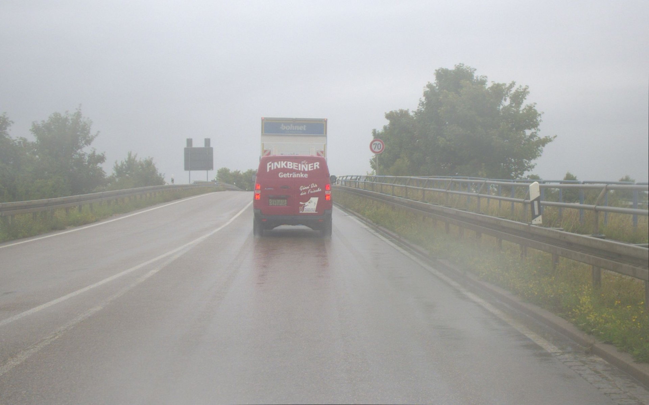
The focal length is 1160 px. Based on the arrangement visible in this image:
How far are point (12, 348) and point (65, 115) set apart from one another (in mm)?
49420

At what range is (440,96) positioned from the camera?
6421 cm

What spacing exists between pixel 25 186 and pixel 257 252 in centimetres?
1812

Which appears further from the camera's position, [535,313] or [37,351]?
[535,313]

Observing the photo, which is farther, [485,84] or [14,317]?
[485,84]

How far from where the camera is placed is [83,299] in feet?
45.4

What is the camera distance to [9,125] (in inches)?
1710

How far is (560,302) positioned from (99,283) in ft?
21.5

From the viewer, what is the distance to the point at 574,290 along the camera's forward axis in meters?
13.0

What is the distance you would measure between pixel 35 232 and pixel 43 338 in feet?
54.5

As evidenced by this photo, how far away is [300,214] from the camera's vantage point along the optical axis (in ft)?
85.7

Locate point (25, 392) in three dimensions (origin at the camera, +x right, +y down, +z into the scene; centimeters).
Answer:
(-208, 135, 811)

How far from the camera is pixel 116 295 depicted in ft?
46.9

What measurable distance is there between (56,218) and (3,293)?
642 inches

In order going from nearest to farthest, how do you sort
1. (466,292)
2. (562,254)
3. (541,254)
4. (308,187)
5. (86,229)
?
(562,254) < (466,292) < (541,254) < (308,187) < (86,229)

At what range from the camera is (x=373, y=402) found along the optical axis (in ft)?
25.7

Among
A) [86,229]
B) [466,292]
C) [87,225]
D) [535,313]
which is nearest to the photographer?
[535,313]

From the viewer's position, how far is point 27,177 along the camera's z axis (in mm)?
41887

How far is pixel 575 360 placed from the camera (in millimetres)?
9435

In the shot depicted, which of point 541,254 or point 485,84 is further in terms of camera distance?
point 485,84

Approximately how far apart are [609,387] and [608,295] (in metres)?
4.61

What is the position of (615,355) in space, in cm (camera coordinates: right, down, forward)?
(238, 127, 940)

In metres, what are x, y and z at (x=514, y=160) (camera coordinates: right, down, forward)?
(8.98, -1.75, 54.02)
